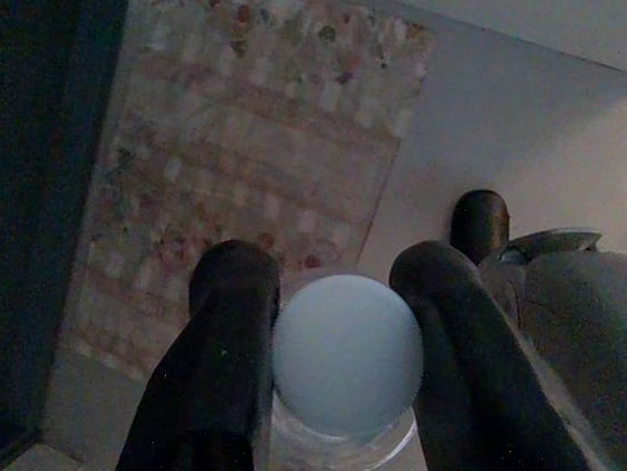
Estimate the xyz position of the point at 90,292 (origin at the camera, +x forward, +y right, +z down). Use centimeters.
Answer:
(72.5, -36.2, 9.2)

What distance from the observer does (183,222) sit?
26.64 inches

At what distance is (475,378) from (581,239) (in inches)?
10.43

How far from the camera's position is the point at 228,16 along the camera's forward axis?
1.997ft

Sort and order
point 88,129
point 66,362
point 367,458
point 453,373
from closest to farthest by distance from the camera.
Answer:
point 453,373 < point 367,458 < point 88,129 < point 66,362

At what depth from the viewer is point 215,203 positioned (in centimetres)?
66.3

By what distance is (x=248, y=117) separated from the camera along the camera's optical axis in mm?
632

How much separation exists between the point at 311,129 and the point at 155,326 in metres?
0.40

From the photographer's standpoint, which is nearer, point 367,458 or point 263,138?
point 367,458

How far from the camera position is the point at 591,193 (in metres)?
0.58

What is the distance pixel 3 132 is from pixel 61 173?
11.5 centimetres

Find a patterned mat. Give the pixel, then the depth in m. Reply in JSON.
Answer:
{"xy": [226, 177], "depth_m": 0.653}

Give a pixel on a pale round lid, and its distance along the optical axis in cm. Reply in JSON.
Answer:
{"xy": [347, 351], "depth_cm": 8.0}

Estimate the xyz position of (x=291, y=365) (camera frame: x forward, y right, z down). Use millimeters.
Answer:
(79, -4, 23)

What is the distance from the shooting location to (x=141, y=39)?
0.63m

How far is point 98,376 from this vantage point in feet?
2.48

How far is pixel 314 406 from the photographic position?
0.255 feet

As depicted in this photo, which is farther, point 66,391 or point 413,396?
point 66,391

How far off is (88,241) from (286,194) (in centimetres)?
33.2
